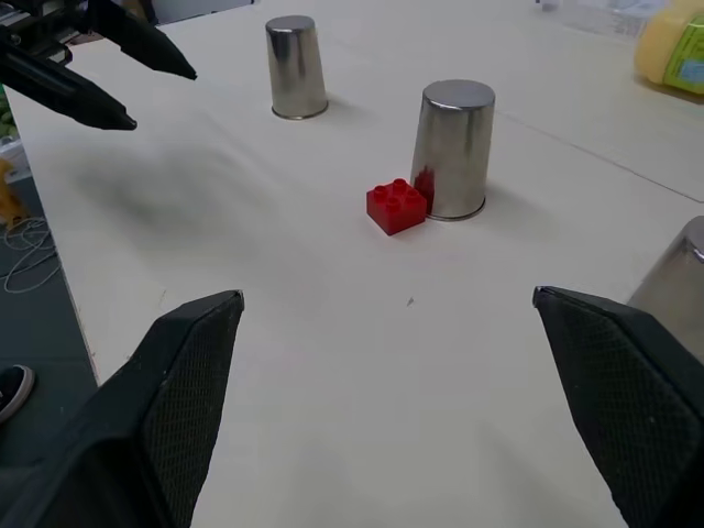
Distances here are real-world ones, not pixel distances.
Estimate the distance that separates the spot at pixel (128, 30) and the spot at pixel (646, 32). 445 mm.
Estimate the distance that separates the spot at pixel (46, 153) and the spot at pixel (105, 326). 235 mm.
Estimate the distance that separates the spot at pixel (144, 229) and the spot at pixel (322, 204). 125 mm.
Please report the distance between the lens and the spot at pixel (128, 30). 287 mm.
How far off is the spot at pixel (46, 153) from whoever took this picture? 384 mm.
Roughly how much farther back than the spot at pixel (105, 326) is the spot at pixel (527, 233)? 37 mm.
